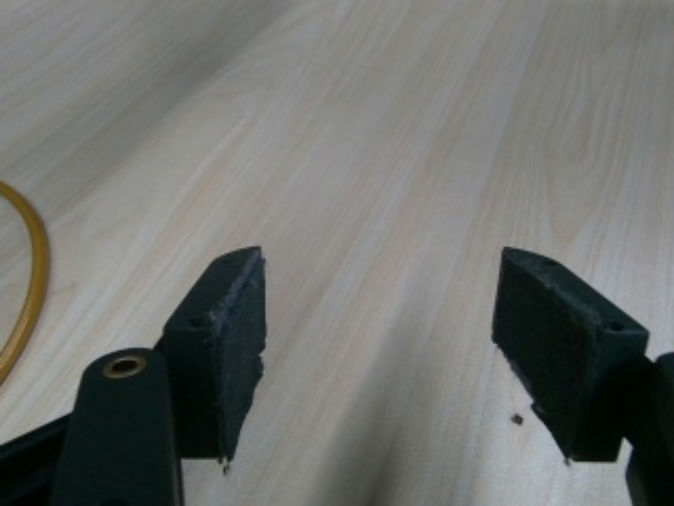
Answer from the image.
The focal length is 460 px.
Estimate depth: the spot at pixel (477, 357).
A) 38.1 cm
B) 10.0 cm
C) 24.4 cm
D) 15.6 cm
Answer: D)
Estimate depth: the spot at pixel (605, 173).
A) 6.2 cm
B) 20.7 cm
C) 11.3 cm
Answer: B)
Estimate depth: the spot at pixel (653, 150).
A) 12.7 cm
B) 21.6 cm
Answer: B)
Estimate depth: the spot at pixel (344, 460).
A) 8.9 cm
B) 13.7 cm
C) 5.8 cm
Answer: B)
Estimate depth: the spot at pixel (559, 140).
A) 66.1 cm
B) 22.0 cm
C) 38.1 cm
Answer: B)
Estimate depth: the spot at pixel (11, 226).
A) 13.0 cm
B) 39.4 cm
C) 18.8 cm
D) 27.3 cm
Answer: C)
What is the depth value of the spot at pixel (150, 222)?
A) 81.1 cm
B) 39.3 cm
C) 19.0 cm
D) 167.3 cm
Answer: C)
